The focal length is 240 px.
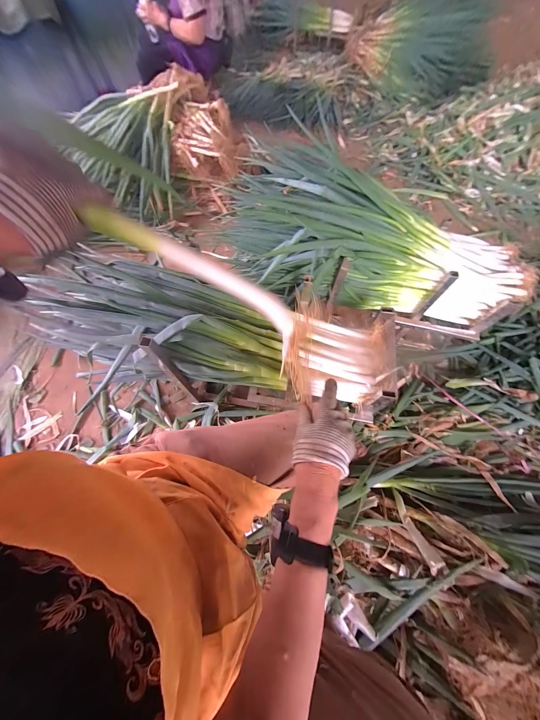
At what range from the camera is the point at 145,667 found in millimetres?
154

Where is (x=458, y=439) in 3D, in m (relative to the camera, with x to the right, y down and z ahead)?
(0.636, 0.270, 0.823)

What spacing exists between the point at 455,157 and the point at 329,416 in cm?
189.6

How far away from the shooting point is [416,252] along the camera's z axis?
703 millimetres

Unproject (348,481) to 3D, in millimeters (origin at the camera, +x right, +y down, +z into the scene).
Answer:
(233, 358, 721)

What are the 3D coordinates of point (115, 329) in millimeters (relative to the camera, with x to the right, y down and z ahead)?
(-394, -78, 622)

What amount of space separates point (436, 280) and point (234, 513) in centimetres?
81.3

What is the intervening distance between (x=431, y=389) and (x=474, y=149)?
1443 mm

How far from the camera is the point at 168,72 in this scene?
43.96 inches

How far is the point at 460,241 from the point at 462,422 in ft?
1.952

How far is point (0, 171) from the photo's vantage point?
212mm

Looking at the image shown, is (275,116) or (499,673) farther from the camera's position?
(275,116)

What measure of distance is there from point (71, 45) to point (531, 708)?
8.325 ft

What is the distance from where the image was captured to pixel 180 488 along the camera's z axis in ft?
1.173

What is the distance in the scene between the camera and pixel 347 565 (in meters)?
0.633

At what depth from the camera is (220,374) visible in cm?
65.9

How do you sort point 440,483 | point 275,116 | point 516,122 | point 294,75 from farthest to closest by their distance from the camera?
point 294,75
point 275,116
point 516,122
point 440,483

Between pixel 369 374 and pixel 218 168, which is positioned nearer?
pixel 369 374

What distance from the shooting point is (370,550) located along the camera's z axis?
63.2 centimetres

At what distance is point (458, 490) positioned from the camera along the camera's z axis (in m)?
0.743

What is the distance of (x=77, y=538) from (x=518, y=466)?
1133mm

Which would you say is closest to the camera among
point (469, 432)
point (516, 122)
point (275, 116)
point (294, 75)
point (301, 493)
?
point (301, 493)

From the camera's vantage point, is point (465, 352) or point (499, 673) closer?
point (499, 673)
